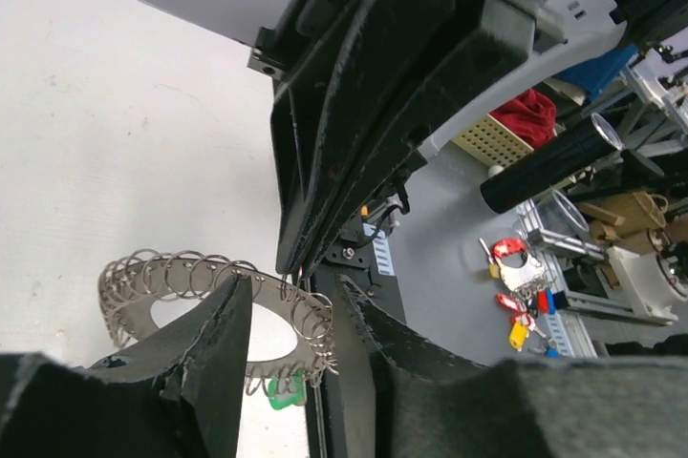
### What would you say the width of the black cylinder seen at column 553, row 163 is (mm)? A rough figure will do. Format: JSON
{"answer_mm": 65}

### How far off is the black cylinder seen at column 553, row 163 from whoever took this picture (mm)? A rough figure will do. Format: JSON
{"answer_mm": 670}

